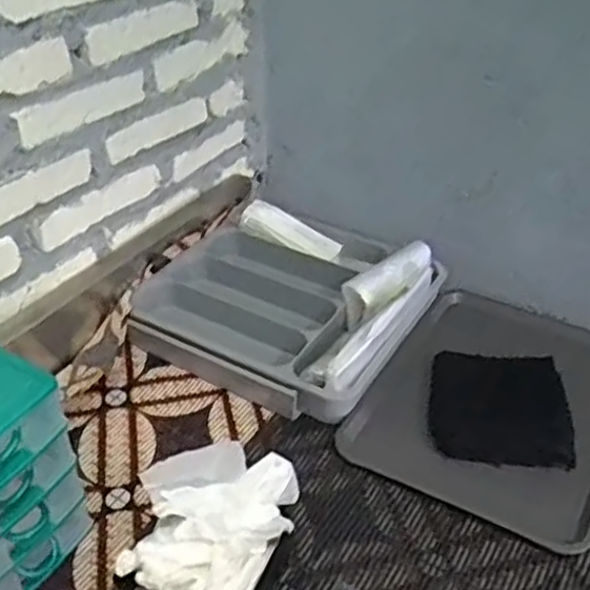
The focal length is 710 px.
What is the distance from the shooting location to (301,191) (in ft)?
4.395

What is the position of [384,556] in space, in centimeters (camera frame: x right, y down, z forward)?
(8.9, 26.0, 69.2)

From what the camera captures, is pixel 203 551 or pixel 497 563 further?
pixel 497 563

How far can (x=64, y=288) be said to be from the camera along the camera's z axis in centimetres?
103.8

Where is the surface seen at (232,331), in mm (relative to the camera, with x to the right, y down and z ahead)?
(-84, 50, 953)

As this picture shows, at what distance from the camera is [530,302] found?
108.9 cm

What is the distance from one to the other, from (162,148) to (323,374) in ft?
1.325

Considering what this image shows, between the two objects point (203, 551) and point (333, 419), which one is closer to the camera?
point (203, 551)

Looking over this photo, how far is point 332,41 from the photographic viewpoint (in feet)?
3.790

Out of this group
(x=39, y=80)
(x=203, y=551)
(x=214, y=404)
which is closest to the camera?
(x=203, y=551)

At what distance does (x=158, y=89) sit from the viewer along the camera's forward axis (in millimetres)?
941

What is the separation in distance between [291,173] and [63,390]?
0.613 meters

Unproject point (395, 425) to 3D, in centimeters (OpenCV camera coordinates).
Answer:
(13.9, 17.9, 96.2)

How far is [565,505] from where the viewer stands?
3.227 ft

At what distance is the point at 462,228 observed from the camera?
125.9 centimetres

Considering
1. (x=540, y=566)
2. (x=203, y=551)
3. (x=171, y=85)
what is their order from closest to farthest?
(x=203, y=551) → (x=540, y=566) → (x=171, y=85)

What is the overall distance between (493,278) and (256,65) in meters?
0.603

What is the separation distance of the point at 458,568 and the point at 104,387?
47.5 cm

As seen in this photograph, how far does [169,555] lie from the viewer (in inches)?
23.25

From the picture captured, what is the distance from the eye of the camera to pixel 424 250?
1.002m

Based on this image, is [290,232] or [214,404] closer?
[214,404]

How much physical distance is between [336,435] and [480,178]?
582mm

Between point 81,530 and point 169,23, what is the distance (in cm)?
63.1
